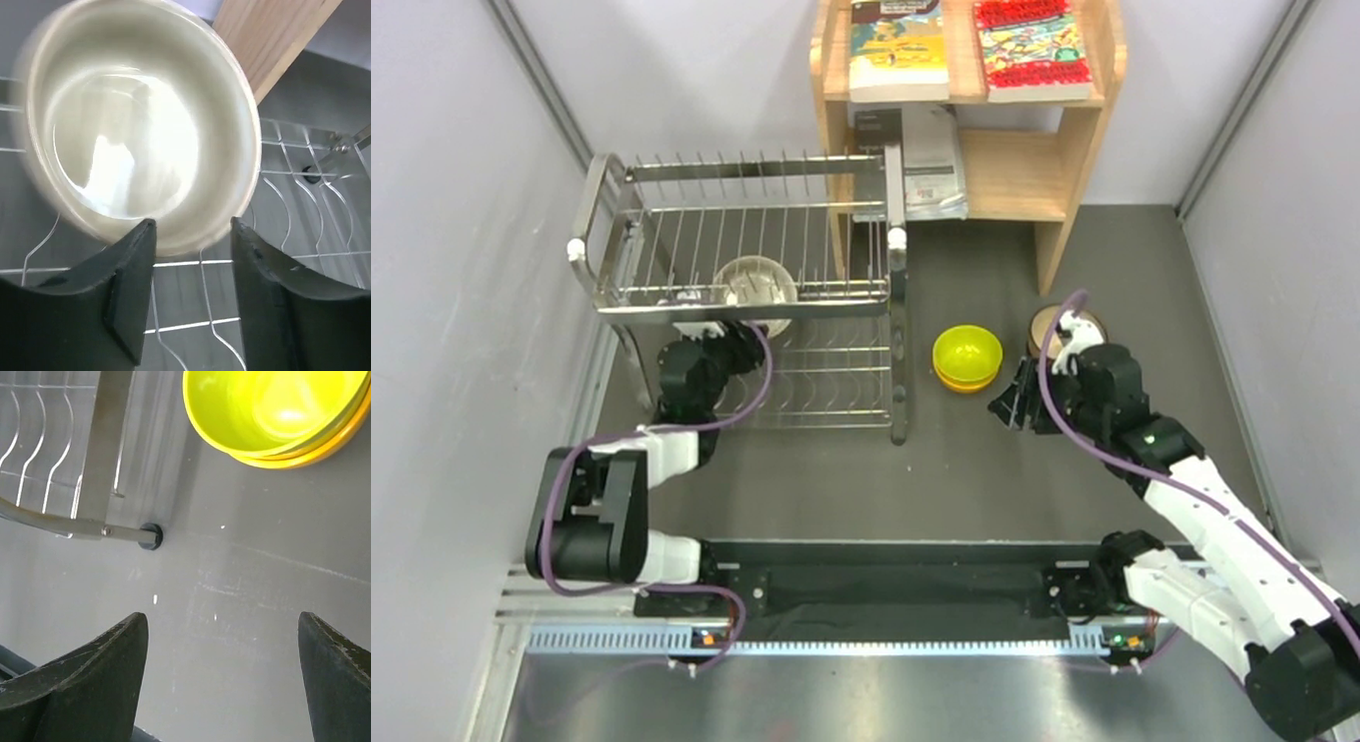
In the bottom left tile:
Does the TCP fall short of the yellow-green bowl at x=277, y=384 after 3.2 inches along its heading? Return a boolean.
true
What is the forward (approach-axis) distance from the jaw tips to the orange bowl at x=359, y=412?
4.5 inches
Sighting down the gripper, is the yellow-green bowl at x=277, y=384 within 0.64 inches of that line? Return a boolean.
false
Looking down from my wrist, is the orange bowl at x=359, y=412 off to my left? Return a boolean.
false
